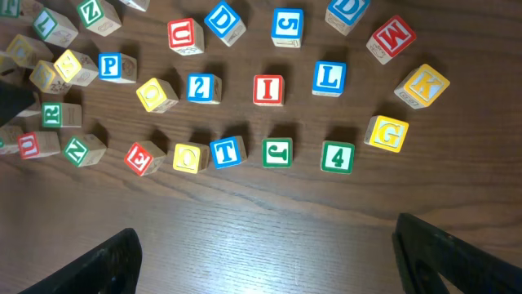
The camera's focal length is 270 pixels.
To tap the wooden cube located at <157, 94> on the edge nearest to the gripper, which edge should the gripper aim for, right or left as seen by the camera? right
A tight bounding box around the blue-bordered cube located at <289, 16> must grow to also include the wooden cube located at <157, 94>. Which side edge has to be pushed outward, the right or left one? left
Which way does the blue-bordered cube located at <289, 16> slide in the picture if it's pulled toward the block located at <425, 84>, right or left? right
Which edge of the photo, left or right, is the block located at <425, 84> farther from? left
